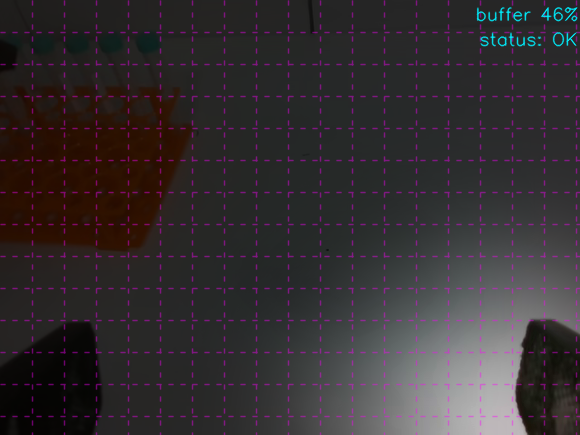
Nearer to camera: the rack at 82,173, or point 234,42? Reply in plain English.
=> When the rack at 82,173 and point 234,42 are compared by distance to the camera, the closer is the rack at 82,173.
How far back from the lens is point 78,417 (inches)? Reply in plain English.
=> Seen from the camera, point 78,417 lies at a depth of 4.3 inches.
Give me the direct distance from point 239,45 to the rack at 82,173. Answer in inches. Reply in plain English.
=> The straight-line distance between point 239,45 and the rack at 82,173 is 11.9 inches.
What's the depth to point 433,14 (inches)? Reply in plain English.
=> Point 433,14 sits 26.6 inches from the camera.
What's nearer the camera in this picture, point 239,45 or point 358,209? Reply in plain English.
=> Between point 239,45 and point 358,209, the one more in the foreground is point 358,209.
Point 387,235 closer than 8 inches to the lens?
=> no
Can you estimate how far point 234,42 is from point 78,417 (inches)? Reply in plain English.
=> In the real scene, point 78,417 and point 234,42 are separated by 26.1 inches, point to point.
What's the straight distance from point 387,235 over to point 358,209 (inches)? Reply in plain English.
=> The vector from point 387,235 to point 358,209 has a length of 1.6 inches.
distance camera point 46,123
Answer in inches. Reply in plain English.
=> From where the picture was taken, point 46,123 is about 21.9 inches away.
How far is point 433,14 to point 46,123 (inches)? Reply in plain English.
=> The vector from point 433,14 to point 46,123 has a length of 18.3 inches.
